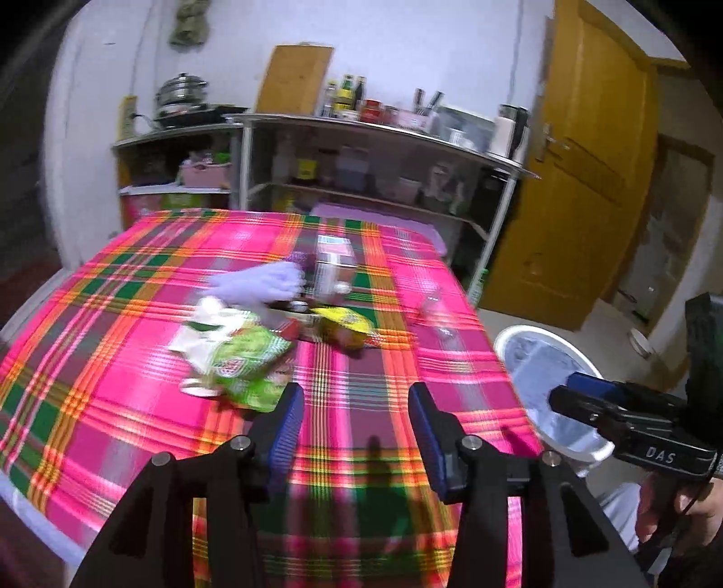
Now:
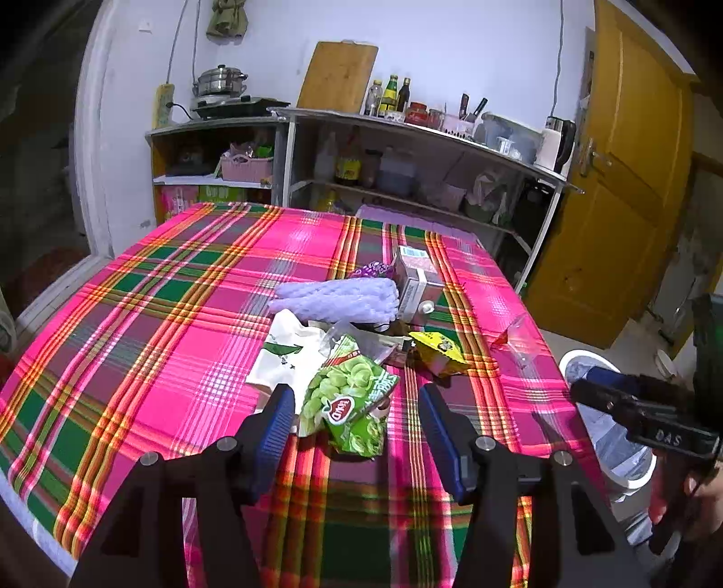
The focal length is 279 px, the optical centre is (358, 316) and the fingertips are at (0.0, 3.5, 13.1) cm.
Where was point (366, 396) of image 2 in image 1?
[257, 357]
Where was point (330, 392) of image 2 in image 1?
[229, 354]
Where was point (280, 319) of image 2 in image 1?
[203, 303]
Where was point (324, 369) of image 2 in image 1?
[228, 338]
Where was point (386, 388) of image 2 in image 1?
[278, 351]
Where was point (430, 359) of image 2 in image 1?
[336, 332]
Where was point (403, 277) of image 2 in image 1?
[314, 261]
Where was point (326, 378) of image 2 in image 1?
[228, 345]
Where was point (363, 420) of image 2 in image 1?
[261, 381]
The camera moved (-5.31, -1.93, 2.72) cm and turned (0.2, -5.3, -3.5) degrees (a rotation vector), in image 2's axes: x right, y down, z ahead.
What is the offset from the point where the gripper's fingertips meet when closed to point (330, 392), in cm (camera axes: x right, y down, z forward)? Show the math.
In image 1: (229, 354)
Lens distortion: too large to triangulate
Estimated depth ≈ 13.7 cm
Right of the camera ≈ -1.4 cm
Down from the camera ≈ 3.9 cm
From the fingertips = (right, down, depth) - fingertips = (-1.4, 3.9, 13.7) - (0.0, 3.5, 13.1) = (-1.4, 0.4, 0.6) cm
If I closed now, would that point be between the fingertips? maybe
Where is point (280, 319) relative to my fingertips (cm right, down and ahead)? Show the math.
In image 1: (203, 303)
Lens distortion: too large to triangulate
Estimated depth ≈ 19.3 cm
Right of the camera ≈ -5.6 cm
Down from the camera ≈ 0.2 cm
From the fingertips = (right, down, depth) - fingertips = (-5.6, 0.2, 19.3) - (0.0, 3.5, 13.1) = (-5.6, -3.3, 6.2) cm
If I closed now, would that point be between the fingertips? no
